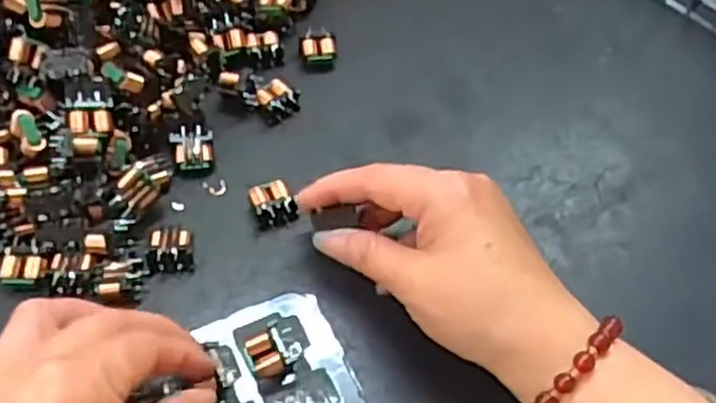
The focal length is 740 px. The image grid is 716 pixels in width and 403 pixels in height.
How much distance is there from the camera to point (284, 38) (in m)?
0.45

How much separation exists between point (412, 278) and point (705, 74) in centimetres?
27.5

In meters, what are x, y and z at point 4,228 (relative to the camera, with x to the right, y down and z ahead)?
(-0.167, 0.013, 0.350)

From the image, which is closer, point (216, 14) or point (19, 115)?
point (19, 115)

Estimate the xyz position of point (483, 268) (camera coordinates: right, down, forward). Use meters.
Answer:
(0.049, 0.026, 0.292)

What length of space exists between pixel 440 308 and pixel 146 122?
0.18 metres

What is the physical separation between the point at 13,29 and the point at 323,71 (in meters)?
0.17

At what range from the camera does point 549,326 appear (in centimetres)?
28.7

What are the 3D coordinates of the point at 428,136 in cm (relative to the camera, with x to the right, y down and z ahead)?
(3.9, -3.6, 41.4)

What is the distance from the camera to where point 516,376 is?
28.7cm

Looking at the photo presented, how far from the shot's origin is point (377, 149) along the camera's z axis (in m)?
0.40

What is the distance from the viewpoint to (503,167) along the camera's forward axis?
0.41m

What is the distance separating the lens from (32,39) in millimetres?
366

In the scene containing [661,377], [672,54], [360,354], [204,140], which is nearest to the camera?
[661,377]

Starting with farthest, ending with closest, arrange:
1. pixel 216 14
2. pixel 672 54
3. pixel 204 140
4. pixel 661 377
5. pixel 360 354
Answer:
1. pixel 672 54
2. pixel 216 14
3. pixel 204 140
4. pixel 360 354
5. pixel 661 377

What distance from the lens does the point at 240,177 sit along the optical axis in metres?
0.39

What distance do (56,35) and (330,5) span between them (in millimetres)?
172

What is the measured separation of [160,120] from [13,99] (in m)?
0.07

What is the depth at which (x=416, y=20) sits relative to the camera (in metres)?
0.48

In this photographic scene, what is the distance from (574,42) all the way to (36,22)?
0.32 metres

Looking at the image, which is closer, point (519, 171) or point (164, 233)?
point (164, 233)

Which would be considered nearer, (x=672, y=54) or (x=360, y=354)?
(x=360, y=354)

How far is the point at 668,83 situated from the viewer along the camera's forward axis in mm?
457
